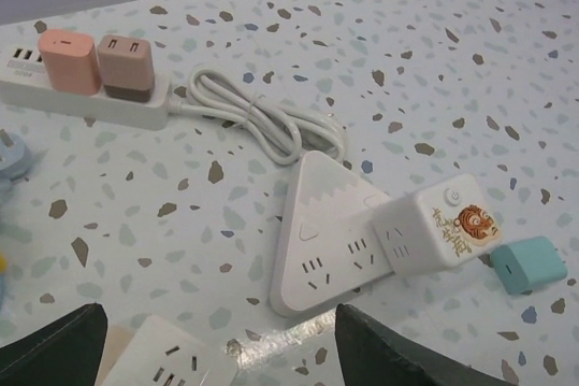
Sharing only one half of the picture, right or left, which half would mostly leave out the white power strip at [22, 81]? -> right
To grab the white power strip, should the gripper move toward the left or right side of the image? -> left
